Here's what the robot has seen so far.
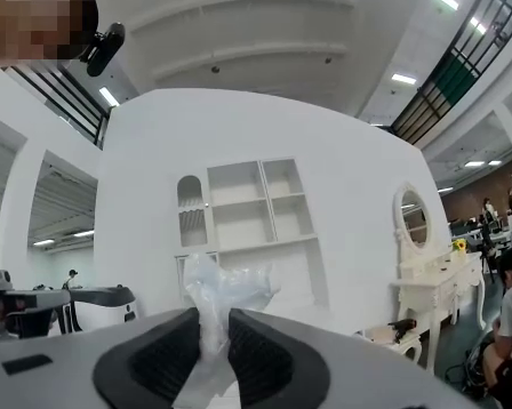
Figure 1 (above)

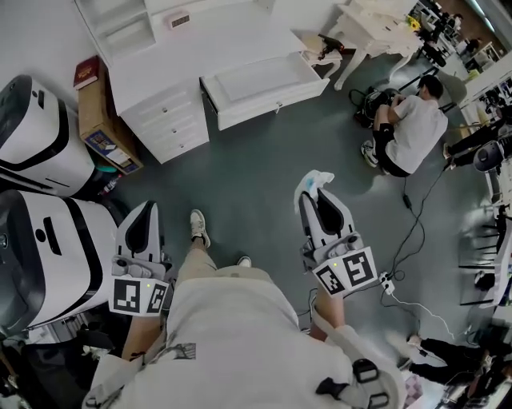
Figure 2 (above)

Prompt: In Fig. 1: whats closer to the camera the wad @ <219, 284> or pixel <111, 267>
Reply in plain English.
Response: The wad @ <219, 284>, it seems.

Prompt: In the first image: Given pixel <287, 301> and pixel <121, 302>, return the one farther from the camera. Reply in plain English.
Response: Pixel <287, 301> is farther.

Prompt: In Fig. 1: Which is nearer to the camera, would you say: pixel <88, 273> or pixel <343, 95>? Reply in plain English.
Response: Pixel <88, 273> is the nearer one.

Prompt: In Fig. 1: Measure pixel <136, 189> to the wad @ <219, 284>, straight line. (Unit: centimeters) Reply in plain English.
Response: About 185 centimeters apart.

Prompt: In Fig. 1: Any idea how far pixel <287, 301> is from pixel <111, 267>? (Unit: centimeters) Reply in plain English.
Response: Roughly 168 centimeters.

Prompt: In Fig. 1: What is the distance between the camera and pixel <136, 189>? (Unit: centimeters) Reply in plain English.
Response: Approximately 150 centimeters.

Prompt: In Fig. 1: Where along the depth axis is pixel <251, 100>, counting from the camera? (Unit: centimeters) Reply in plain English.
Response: Somewhere near 191 centimeters.

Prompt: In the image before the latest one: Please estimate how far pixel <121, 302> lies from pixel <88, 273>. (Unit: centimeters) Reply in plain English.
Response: Roughly 400 centimeters in a straight line.

